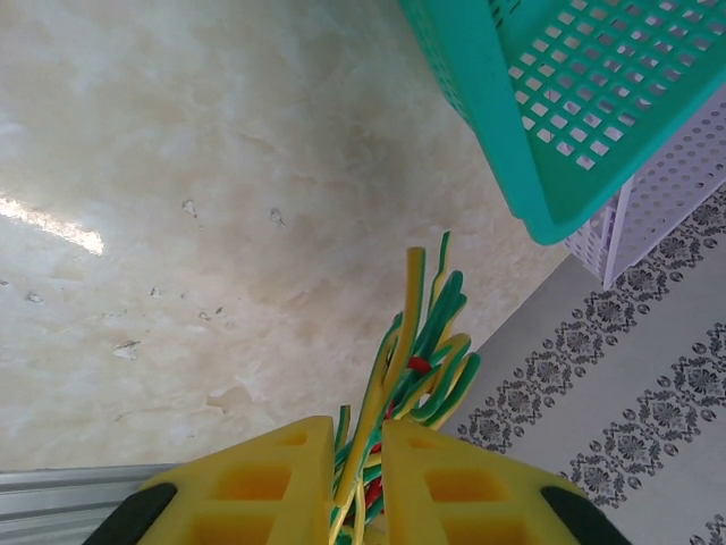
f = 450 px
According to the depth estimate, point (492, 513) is six centimetres from the camera.
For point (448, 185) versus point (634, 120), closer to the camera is point (634, 120).
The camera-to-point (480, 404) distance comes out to sixty-seven centimetres.
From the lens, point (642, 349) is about fifty-nine centimetres away.
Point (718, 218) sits fifty-nine centimetres from the camera.
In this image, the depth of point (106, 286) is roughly twenty-two centimetres.
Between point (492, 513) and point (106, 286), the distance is twenty-two centimetres.
